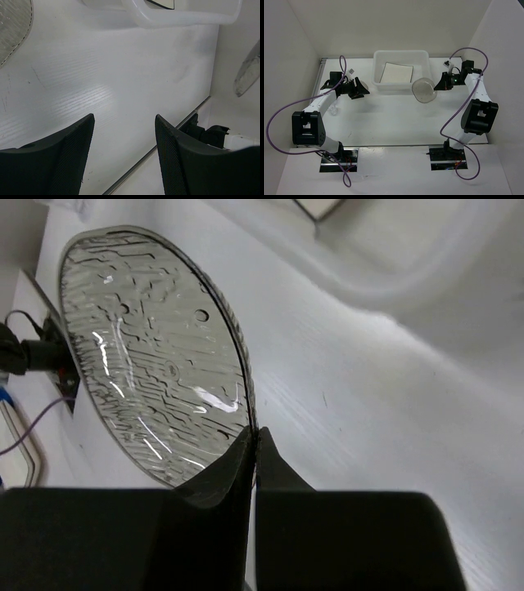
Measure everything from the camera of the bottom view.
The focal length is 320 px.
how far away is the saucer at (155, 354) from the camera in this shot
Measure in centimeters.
15.8 centimeters
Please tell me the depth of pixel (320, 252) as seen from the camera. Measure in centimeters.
31.2 centimeters
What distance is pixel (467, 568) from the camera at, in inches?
9.9 inches
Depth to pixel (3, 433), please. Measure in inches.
30.9 inches
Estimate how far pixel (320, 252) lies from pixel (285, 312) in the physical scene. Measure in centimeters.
6.7 centimeters
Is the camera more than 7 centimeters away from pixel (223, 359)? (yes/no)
Yes
